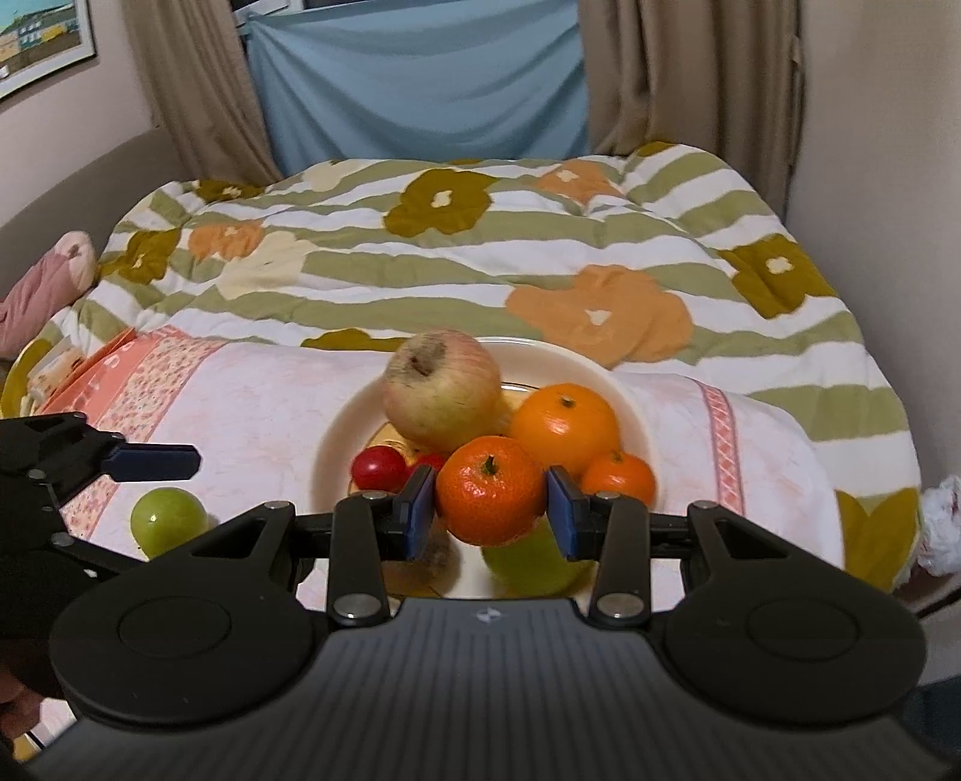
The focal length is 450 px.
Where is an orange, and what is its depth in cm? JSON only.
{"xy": [492, 492], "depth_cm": 12.5}
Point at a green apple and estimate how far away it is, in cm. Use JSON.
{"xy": [168, 519], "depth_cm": 20.8}
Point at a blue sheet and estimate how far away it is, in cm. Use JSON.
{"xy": [408, 80], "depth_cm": 121.9}
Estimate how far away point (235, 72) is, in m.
1.09
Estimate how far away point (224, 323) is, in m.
0.78
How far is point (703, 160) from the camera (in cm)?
85.6
